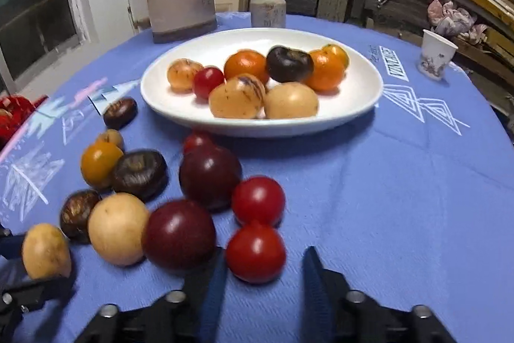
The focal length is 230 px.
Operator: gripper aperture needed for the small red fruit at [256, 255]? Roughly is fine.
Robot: Roughly 0.03 meters.
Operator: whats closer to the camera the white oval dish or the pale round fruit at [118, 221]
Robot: The pale round fruit.
